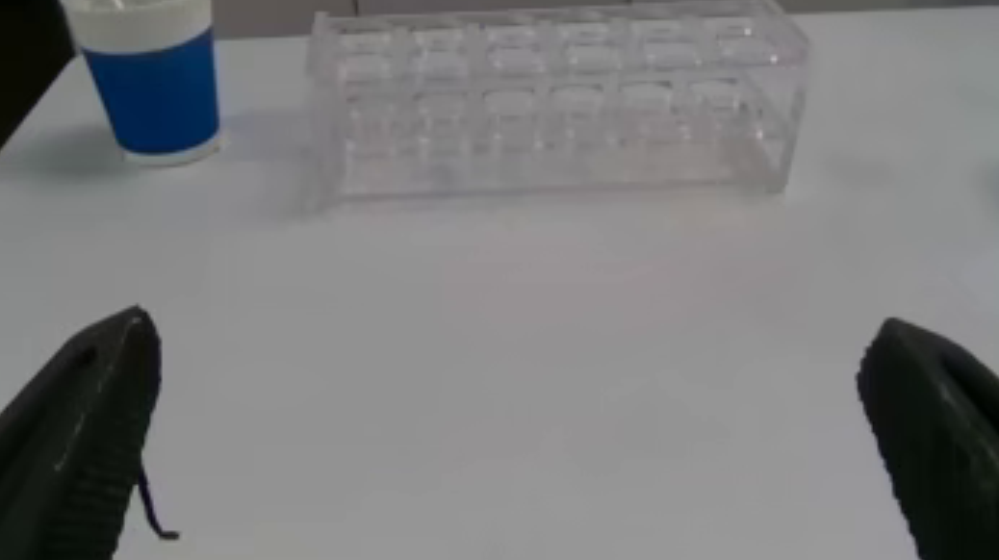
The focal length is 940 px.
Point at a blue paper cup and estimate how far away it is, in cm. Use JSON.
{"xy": [145, 44], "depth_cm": 47.3}
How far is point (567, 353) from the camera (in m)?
0.384
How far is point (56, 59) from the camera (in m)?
2.702
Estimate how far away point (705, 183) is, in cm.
48.0
